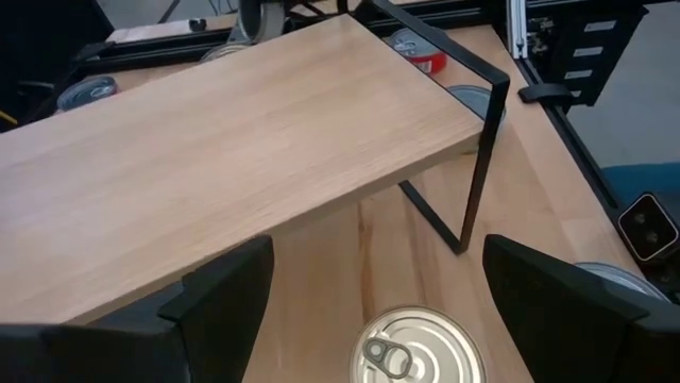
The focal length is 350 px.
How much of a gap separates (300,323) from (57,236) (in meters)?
0.180

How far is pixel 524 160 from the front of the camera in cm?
37.3

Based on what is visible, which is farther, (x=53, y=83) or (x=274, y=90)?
(x=53, y=83)

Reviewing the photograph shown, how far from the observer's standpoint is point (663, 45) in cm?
172.9

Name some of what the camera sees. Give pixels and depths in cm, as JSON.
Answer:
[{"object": "cream pull-tab tin", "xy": [411, 346], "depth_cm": 22.8}]

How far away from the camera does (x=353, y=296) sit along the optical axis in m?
0.300

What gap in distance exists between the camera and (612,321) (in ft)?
0.198

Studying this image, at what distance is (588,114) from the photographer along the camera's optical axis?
1482mm

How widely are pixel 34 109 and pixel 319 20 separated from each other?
0.496 metres

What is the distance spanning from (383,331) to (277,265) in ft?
0.435

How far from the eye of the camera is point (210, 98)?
0.259 meters

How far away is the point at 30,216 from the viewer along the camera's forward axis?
20.2cm

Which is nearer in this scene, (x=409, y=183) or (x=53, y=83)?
(x=409, y=183)

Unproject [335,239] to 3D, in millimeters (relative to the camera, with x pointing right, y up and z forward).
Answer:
(-8, -44, 339)

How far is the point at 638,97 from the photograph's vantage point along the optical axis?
59.54 inches

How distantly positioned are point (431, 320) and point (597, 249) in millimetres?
177

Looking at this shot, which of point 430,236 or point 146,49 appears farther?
point 146,49

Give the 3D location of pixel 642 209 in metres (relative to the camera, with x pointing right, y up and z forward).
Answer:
(0.244, -0.011, 0.277)
